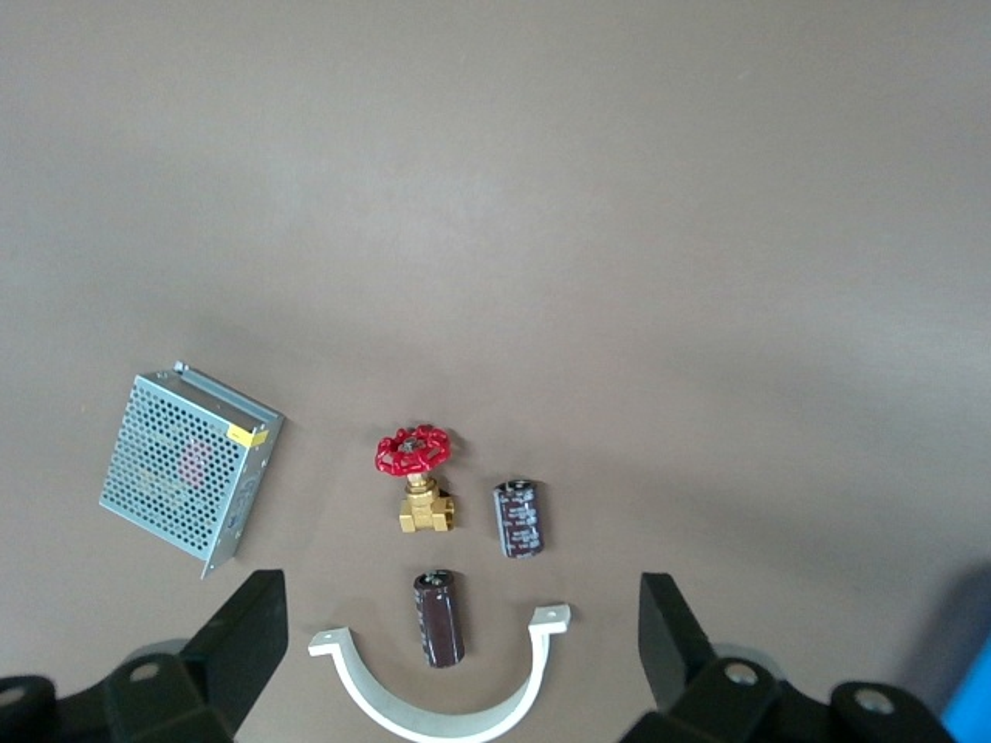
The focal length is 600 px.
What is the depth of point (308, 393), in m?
0.44
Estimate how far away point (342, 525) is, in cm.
45.5
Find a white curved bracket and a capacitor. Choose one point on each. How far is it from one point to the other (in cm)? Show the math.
White curved bracket: at (356, 677), depth ~ 45.2 cm
Capacitor: at (431, 587), depth ~ 42.4 cm
Offset across the image ~ 9.9 cm
Depth offset = 45.2 - 42.4 = 2.8 cm
Distance = sqrt(offset across the image**2 + depth offset**2) = sqrt(9.9**2 + 2.8**2) = 10.3 cm
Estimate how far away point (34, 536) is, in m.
0.51
